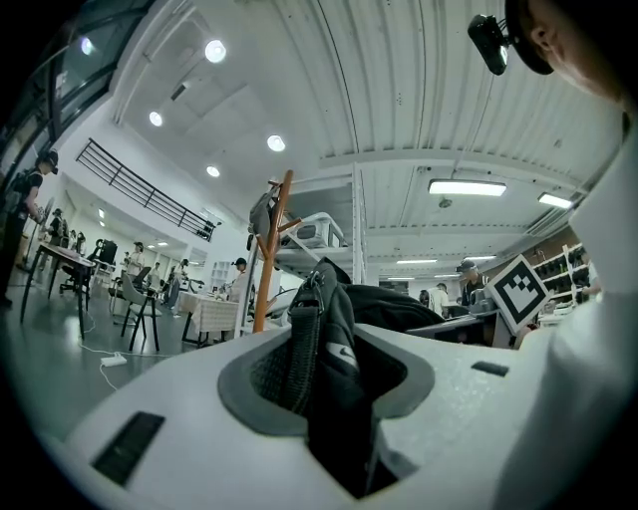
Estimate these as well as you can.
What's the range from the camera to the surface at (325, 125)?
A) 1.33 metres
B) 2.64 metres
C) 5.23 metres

A)

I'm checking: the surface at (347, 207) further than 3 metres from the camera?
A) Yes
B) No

B)

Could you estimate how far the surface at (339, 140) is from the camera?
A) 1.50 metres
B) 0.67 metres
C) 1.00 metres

A)

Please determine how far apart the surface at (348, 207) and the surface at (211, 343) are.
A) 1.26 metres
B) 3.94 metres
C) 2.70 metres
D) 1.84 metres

C)

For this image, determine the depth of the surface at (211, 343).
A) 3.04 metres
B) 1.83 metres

B)

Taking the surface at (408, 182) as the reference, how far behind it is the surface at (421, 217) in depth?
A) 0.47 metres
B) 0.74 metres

B)

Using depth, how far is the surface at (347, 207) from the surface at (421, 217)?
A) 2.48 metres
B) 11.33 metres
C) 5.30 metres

A)

